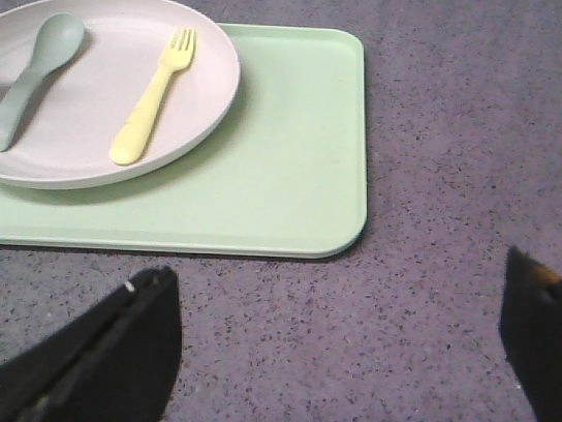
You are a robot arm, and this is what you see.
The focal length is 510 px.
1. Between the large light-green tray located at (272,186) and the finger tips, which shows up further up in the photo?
In the photo, the large light-green tray located at (272,186) appears further up.
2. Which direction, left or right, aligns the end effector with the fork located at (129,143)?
It's left for the fork located at (129,143).
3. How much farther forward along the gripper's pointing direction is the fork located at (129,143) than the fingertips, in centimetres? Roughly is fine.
Roughly 26cm.
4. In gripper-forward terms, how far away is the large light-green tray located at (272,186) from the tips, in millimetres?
Roughly 228mm.
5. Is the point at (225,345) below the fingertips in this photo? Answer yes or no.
Yes.
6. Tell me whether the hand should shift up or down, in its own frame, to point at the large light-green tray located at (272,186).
It's down.
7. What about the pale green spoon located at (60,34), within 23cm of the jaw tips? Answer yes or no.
no
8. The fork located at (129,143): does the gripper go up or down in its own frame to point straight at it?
Move down.
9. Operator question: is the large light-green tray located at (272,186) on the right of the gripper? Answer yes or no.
no
